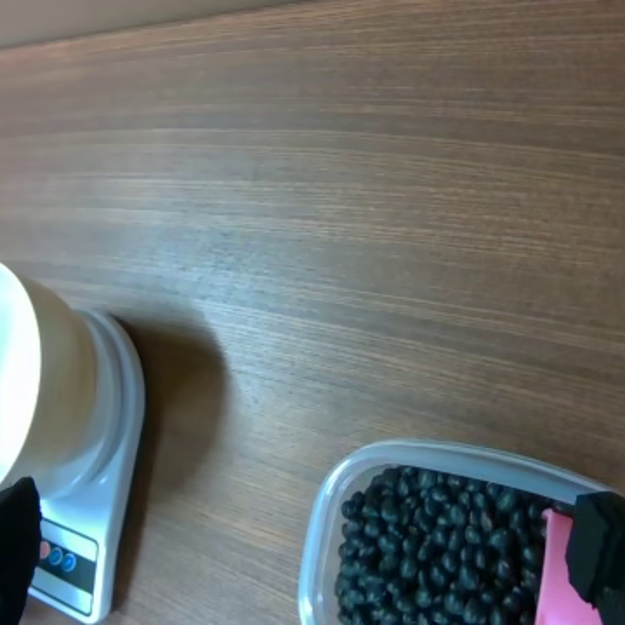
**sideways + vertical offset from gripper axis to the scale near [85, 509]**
left by 16.4 centimetres, down by 22.3 centimetres

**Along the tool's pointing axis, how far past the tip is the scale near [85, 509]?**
23.2 centimetres

